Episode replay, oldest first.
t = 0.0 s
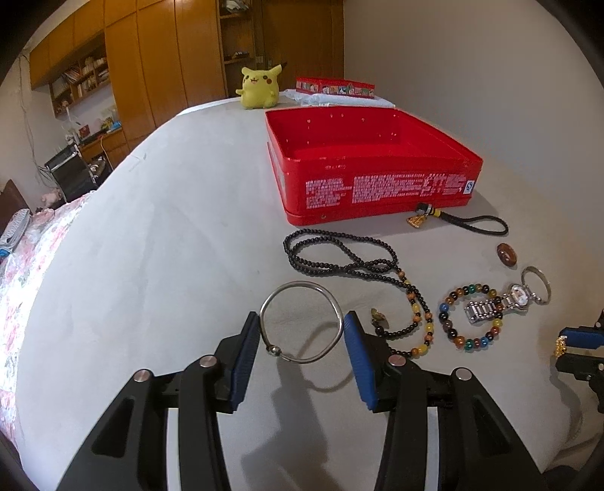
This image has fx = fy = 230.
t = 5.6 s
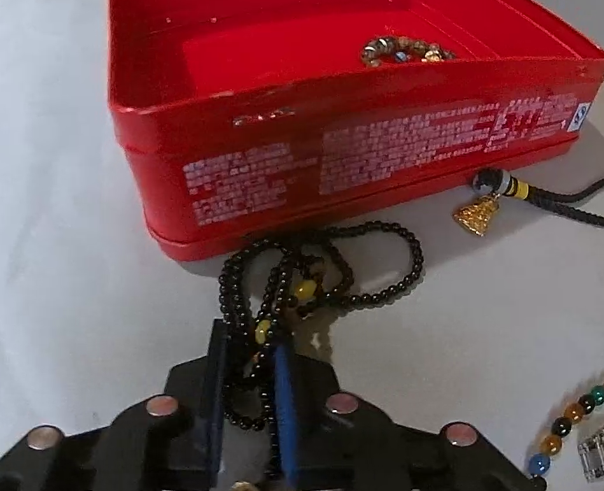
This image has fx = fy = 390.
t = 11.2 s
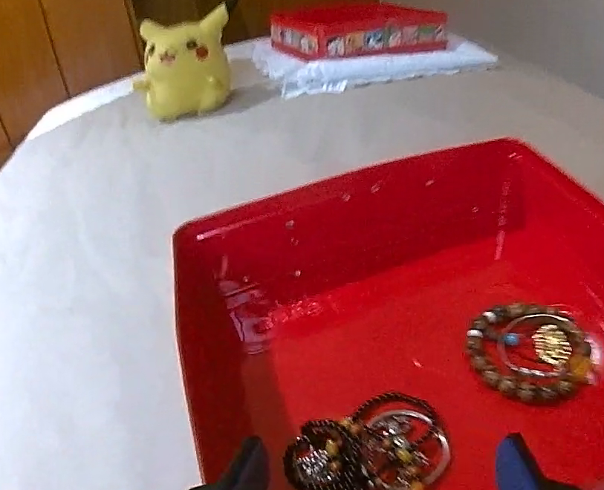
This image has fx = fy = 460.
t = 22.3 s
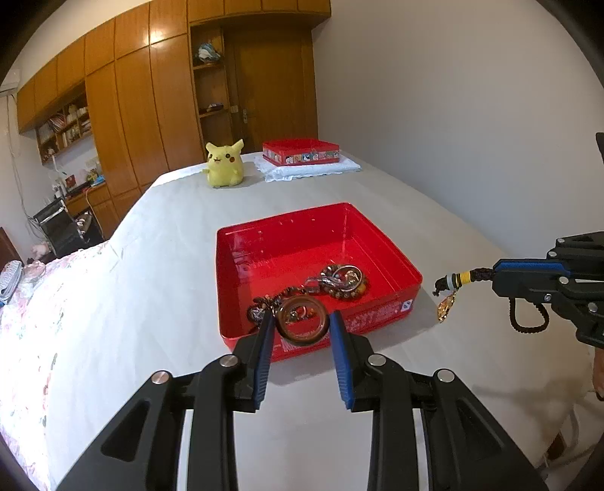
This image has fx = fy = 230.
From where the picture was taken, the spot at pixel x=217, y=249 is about 335mm away.
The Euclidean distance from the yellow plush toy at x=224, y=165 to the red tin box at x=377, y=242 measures 546mm.
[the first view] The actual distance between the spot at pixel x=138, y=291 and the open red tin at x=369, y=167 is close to 232mm.
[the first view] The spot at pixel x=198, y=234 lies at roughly 213mm from the camera.
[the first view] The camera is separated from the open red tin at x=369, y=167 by 185mm.
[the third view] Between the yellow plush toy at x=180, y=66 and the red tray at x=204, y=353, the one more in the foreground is the red tray.
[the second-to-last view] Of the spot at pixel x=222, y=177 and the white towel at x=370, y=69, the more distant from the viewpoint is the white towel at x=370, y=69.
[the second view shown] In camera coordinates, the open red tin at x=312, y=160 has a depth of 123mm.
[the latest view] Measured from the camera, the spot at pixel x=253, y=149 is 2521mm away.
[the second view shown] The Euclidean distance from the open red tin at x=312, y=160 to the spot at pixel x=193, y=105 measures 45mm.
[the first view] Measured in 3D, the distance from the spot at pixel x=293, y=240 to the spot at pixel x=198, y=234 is 96mm.
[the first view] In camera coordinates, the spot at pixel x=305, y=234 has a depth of 209mm.
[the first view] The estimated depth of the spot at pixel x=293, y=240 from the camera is 203mm.
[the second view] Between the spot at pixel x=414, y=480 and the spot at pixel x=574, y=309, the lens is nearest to the spot at pixel x=414, y=480.
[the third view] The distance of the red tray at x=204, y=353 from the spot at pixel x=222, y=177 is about 276mm.
